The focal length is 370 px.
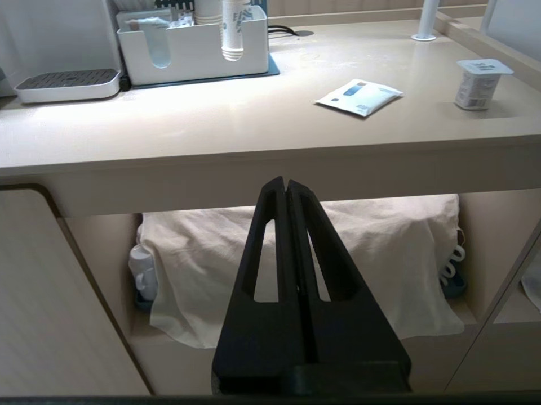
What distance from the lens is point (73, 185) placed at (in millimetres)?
530

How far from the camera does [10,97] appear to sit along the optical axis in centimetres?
70.6

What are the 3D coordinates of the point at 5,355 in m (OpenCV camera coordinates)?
(-0.612, 0.355, 0.808)

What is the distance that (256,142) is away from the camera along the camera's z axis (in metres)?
0.53

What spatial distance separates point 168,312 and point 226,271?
168 mm

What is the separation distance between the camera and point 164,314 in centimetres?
83.8

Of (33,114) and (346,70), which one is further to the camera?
(346,70)

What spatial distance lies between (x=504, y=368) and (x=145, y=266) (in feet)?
3.22

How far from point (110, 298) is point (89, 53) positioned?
0.50 metres

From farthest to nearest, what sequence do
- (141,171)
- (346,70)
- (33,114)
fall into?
(346,70) > (33,114) > (141,171)

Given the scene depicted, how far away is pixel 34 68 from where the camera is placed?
716 millimetres

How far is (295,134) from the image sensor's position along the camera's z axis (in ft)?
1.79

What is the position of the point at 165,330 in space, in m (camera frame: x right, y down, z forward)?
(-0.244, 0.298, 0.834)

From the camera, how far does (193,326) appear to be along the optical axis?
835 mm

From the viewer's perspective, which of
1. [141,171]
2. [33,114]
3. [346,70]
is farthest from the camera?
[346,70]

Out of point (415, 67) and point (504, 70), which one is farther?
point (415, 67)

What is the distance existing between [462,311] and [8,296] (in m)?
0.97

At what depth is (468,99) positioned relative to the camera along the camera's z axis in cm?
58.4

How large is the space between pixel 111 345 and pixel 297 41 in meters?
0.85

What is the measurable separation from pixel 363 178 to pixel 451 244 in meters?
0.40

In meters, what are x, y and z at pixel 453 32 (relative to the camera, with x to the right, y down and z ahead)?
(0.434, -0.404, 0.892)

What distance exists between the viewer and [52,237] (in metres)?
0.58

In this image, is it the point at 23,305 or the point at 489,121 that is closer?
the point at 489,121
